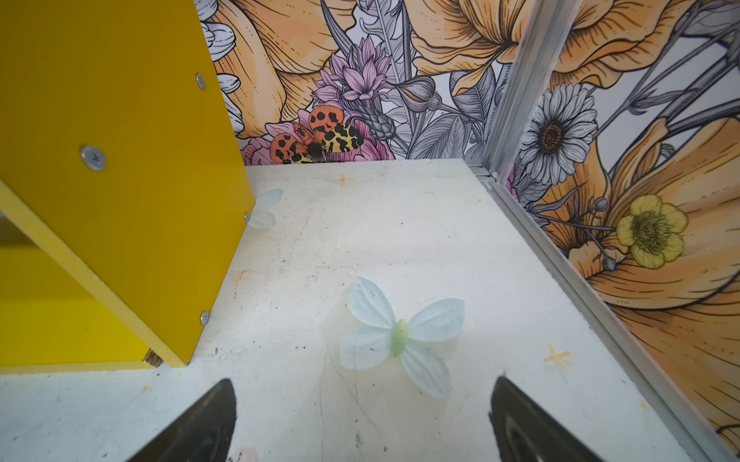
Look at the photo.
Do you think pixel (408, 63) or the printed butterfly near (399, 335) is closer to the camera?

The nearer one is the printed butterfly near (399, 335).

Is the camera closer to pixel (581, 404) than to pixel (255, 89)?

yes

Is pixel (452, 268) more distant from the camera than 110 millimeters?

yes

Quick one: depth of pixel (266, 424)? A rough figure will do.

It's roughly 170 millimeters from the lens.

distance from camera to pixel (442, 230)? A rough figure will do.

About 308 millimeters from the camera.

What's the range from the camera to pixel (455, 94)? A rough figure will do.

Its depth is about 398 millimeters.

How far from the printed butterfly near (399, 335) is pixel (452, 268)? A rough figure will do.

About 93 millimeters.

